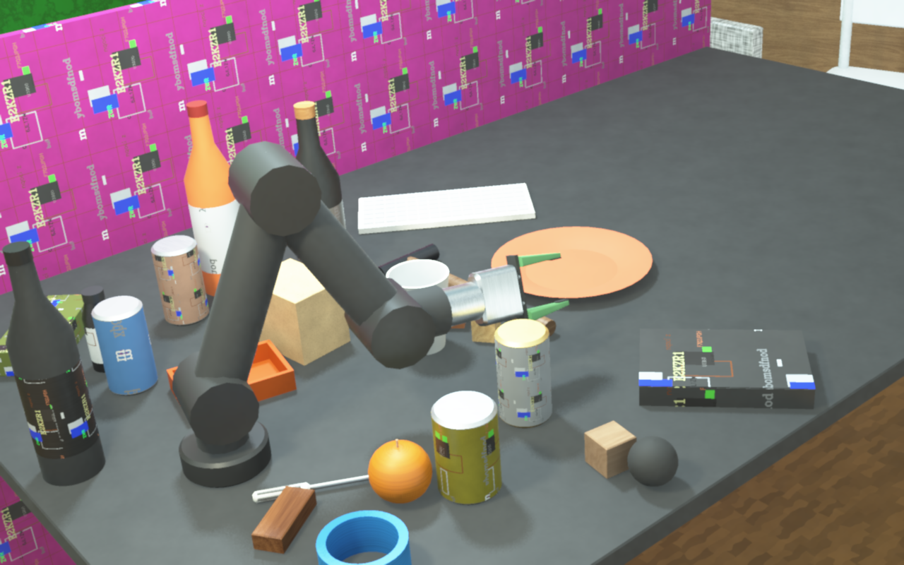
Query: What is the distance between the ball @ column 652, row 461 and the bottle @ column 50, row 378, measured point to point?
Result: Roughly 0.69m in a straight line.
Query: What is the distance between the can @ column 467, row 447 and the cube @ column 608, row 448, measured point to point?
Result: Roughly 0.17m in a straight line.
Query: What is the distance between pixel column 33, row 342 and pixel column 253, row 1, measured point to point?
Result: Roughly 0.89m in a straight line.
